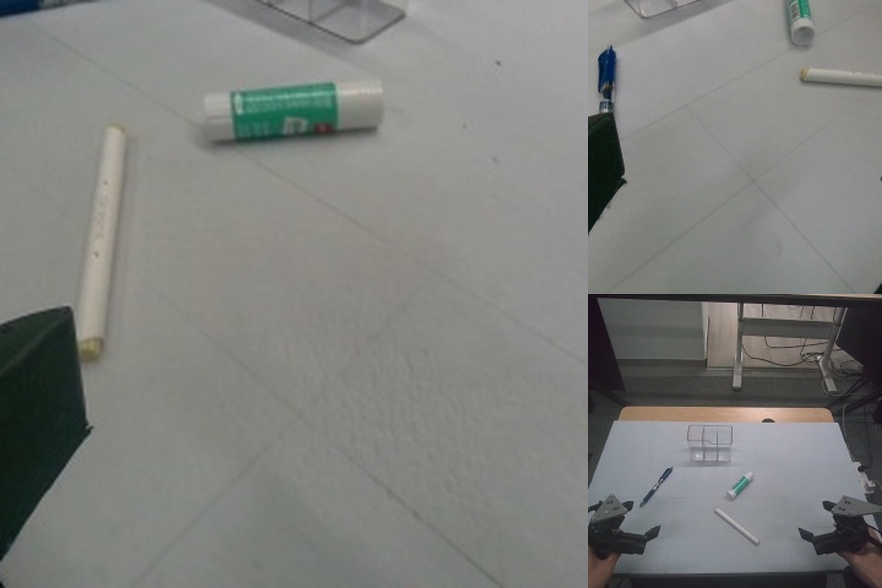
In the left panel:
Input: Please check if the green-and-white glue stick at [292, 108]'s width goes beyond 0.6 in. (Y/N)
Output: Y
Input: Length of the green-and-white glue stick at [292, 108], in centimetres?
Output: 10.0 cm
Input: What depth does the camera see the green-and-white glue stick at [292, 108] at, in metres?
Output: 0.283 m
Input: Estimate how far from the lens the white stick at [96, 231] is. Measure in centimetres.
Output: 24.7 cm
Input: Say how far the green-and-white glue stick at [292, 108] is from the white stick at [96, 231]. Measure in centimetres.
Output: 12.0 cm
